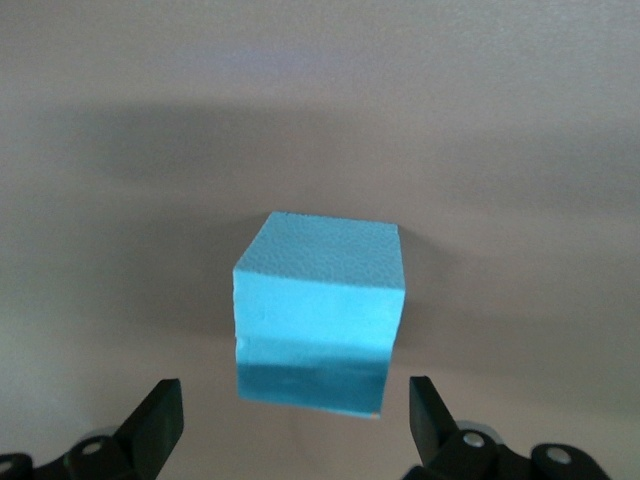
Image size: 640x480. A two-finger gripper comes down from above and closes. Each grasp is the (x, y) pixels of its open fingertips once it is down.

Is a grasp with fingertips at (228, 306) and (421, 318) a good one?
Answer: Yes

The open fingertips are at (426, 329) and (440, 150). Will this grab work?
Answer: No

